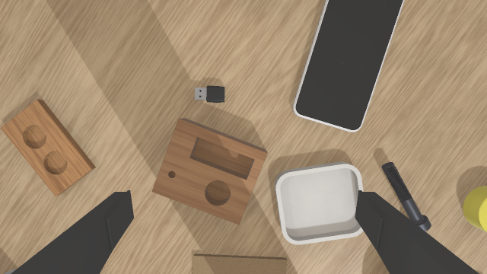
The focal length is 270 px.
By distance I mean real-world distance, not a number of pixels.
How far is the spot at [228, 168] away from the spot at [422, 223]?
Roughly 196 millimetres.
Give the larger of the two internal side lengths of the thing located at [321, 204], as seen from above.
Roughly 76 millimetres.
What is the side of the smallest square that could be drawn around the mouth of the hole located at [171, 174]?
Roughly 7 millimetres.
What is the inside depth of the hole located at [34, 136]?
Roughly 6 millimetres.
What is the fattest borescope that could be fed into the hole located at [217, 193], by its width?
Roughly 24 millimetres.
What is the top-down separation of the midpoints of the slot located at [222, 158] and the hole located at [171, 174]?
Roughly 49 millimetres.
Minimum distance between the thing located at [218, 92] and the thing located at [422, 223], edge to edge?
Roughly 169 millimetres.
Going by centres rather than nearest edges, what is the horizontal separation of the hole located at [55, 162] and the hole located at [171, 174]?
Roughly 122 millimetres.
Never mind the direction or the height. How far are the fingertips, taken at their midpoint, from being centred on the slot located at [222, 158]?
Roughly 22 millimetres.
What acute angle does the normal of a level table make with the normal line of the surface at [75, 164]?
Roughly 0 deg.
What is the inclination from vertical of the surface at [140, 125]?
Roughly 90 deg.
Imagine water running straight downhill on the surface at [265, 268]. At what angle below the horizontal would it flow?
Roughly 0 deg.
